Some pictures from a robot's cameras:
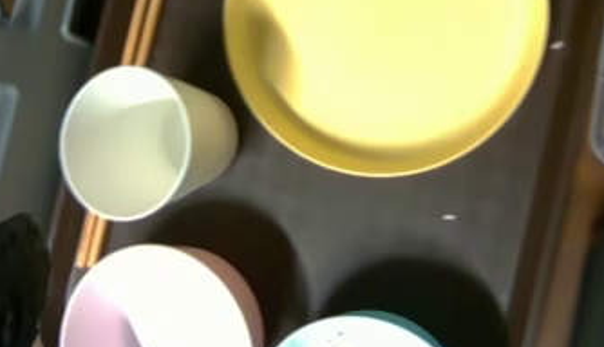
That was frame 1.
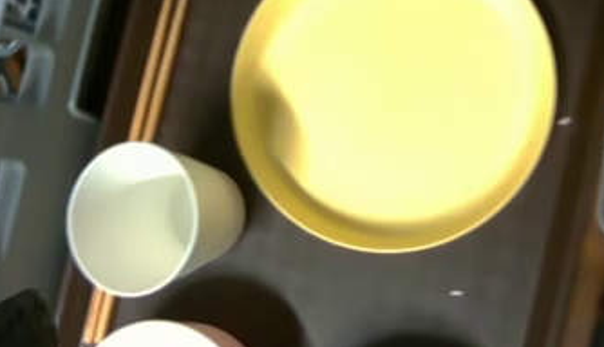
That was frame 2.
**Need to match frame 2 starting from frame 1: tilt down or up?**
up

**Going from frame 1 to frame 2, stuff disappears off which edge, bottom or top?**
bottom

